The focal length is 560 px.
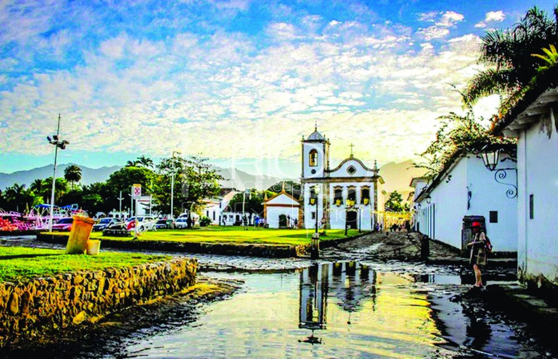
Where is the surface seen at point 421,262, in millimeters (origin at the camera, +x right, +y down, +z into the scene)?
(4952, 2871, 19578)

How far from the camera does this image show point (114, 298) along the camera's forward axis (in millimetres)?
8688

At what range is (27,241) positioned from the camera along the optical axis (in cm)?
3030

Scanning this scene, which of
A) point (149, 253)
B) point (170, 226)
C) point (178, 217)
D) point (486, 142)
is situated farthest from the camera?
point (178, 217)

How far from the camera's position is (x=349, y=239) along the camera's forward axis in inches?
1582

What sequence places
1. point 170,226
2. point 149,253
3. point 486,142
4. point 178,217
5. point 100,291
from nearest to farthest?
point 100,291
point 486,142
point 149,253
point 170,226
point 178,217

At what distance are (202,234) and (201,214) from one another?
1310 inches

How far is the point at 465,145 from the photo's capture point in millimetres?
20797

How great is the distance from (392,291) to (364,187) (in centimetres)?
6597

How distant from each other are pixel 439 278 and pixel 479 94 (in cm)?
1076

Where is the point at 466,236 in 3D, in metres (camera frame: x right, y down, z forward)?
(6.75, 2.06, 20.30)

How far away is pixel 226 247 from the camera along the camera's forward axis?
2447 centimetres

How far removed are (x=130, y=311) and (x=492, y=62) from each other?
61.3 ft

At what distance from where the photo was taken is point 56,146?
35.2 m

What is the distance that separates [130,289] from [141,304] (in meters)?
0.37

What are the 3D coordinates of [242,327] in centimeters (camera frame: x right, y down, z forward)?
(-51, 206, 786)

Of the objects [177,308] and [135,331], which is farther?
[177,308]

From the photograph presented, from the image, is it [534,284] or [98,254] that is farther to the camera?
[98,254]

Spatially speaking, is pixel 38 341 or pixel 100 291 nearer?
pixel 38 341

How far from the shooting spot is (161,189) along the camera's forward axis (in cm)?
6078

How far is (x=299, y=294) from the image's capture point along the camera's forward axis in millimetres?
11188

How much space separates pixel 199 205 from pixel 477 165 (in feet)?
140

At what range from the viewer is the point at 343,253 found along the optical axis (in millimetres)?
25188
